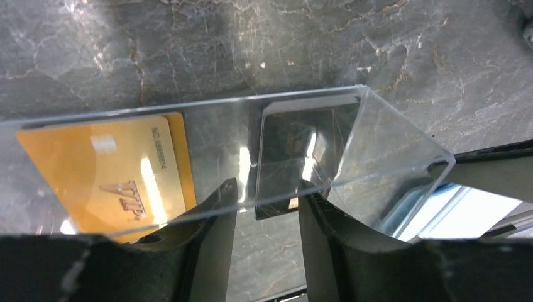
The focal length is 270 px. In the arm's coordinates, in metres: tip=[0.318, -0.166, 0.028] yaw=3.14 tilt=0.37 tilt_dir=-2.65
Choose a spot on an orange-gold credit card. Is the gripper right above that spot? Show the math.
Orange-gold credit card: at (104, 170)
Where the gripper would land: (260, 171)
Offset right in the picture ≈ -0.075 m
Offset up in the picture ≈ 0.022 m
Picture right, in the arm's axes = (cos(yaw), sin(yaw)) = (cos(3.14), sin(3.14)) = (-1.000, 0.002)
Picture up, in the arm's axes = (-sin(yaw), cos(yaw)) = (-0.002, -1.000)
Move = offset right · picture right + offset up · picture up = -0.075 · (-1.000, 0.002) + 0.022 · (-0.002, -1.000) = (0.075, -0.022) m
Target = tip + move = (0.318, -0.166) + (0.075, -0.022) = (0.393, -0.188) m
Length of the move = √(0.075² + (-0.022)²) = 0.078 m
Lined up (within 0.02 m)? 0.078 ≥ 0.02, so no
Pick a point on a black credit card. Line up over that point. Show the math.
Black credit card: at (295, 151)
Where the gripper would land: (260, 171)
Offset right in the picture ≈ 0.022 m
Offset up in the picture ≈ 0.008 m
Picture right, in the arm's axes = (cos(yaw), sin(yaw)) = (cos(3.14), sin(3.14)) = (-1.000, 0.002)
Picture up, in the arm's axes = (-sin(yaw), cos(yaw)) = (-0.002, -1.000)
Move = offset right · picture right + offset up · picture up = 0.022 · (-1.000, 0.002) + 0.008 · (-0.002, -1.000) = (-0.022, -0.008) m
Target = tip + move = (0.318, -0.166) + (-0.022, -0.008) = (0.296, -0.174) m
Length of the move = √((-0.022)² + (-0.008)²) = 0.023 m
Lined up to begin with (within 0.02 m)? 0.023 ≥ 0.02, so no
